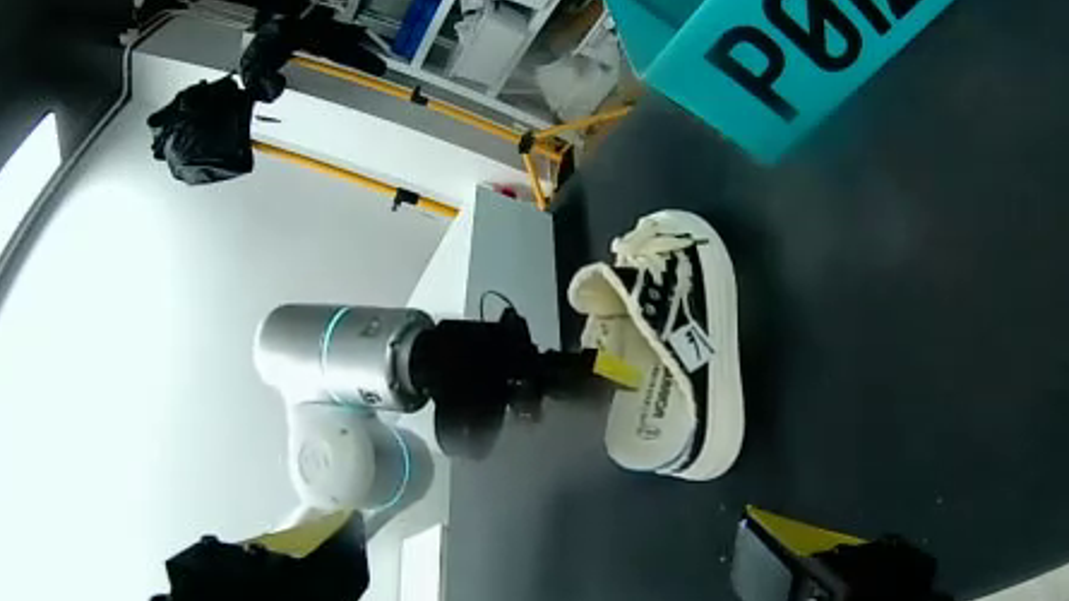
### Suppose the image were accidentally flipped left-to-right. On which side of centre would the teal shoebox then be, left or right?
left

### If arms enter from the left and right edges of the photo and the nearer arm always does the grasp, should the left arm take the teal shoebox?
no

